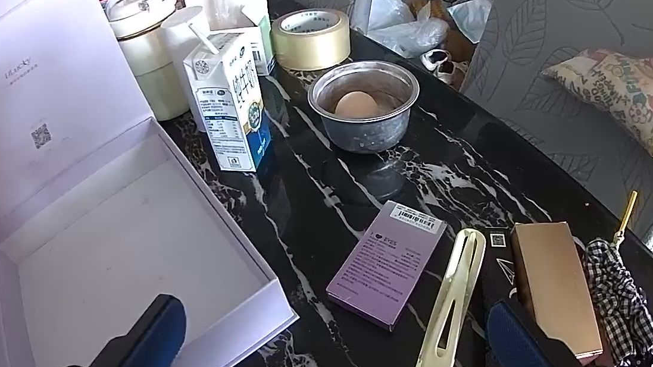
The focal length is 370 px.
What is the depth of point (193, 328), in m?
0.232
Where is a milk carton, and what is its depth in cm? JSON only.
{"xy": [230, 104], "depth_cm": 27.5}
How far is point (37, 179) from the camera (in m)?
0.259
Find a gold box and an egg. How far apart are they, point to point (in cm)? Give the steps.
Gold box: pixel (558, 286), depth: about 19.4 cm
Egg: pixel (364, 104), depth: about 33.0 cm
Gap across the image: about 18.1 cm
Depth gap = 33.0 - 19.4 = 13.6 cm
Straight-line distance = sqrt(gap across the image^2 + depth gap^2) = sqrt(18.1^2 + 13.6^2) = 22.6 cm
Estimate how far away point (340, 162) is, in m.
0.334
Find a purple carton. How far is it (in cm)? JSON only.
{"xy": [386, 265], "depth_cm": 24.2}
